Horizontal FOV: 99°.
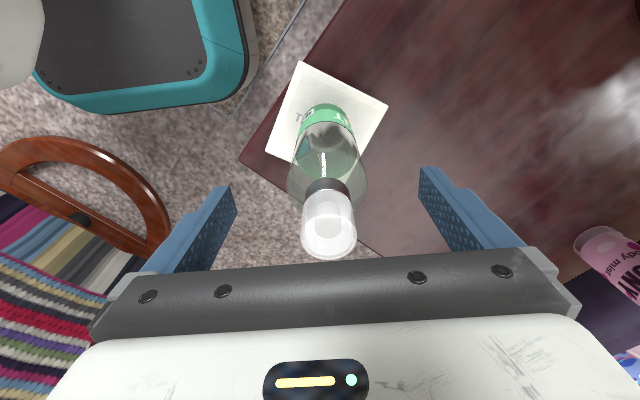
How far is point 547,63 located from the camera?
247 mm

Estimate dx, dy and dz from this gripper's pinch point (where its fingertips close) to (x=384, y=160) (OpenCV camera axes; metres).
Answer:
(0.067, -0.037, 0.132)

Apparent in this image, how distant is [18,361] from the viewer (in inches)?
15.68

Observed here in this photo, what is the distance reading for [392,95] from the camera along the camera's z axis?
0.860 ft

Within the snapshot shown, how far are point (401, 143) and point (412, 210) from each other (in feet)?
0.28

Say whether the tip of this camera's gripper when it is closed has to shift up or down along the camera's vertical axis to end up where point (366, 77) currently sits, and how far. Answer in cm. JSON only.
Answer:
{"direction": "up", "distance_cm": 10.9}

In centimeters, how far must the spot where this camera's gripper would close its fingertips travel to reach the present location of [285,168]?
14.6

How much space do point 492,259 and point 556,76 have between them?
0.929ft

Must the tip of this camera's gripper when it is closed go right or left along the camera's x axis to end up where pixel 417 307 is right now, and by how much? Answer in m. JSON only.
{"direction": "right", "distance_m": 0.019}

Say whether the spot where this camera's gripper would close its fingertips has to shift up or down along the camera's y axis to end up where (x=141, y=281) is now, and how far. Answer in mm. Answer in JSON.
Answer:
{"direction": "down", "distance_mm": 29}

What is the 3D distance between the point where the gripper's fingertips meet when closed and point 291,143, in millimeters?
133

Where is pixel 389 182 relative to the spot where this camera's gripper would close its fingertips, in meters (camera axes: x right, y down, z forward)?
(0.076, -0.014, 0.145)

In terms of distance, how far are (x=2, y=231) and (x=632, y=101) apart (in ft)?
2.96

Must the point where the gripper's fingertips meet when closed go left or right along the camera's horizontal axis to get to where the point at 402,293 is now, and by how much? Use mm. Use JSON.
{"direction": "right", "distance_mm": 17}

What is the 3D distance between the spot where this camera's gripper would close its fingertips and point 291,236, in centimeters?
93.0

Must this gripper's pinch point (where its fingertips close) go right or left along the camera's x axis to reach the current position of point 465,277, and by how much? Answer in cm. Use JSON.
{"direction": "right", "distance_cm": 3.3}

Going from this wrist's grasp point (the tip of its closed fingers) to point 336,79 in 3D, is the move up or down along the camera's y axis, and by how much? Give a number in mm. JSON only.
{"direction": "up", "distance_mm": 106}

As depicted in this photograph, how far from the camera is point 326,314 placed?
6.2cm

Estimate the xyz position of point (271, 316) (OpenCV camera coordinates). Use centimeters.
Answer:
(-1.1, 2.7, 6.4)

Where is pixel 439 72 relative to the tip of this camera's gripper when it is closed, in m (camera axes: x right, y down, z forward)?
(0.108, -0.112, 0.088)
